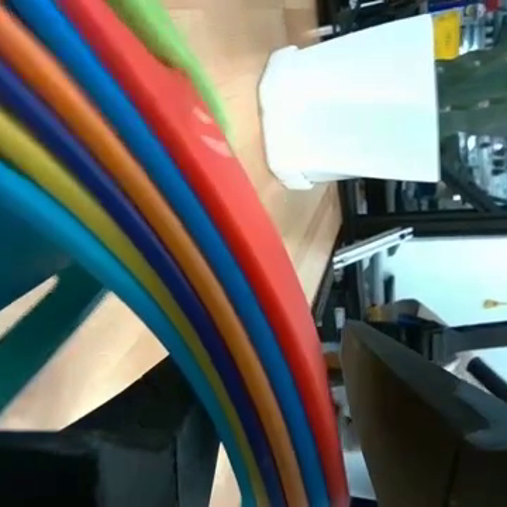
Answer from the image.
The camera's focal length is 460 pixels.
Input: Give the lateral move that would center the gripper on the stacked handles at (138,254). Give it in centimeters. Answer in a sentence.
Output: For the fingers to line up with the stacked handles at (138,254), the hand should shift 2.4 cm to the left.
